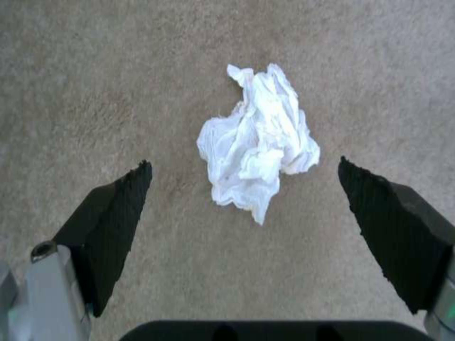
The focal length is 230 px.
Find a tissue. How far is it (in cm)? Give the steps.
Pixel: (259, 142)
Opposite edges: (208, 119), (316, 164)
Span in the image = √((316 − 208)² + (164 − 119)²) = 117 px
Real span ≈ 9.9 cm
Depth = focal length × real span ÷ span in the image = 230 × 9.9 ÷ 117 = 19.5 cm
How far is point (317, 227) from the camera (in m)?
0.211
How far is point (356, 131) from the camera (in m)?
0.213
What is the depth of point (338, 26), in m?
0.214
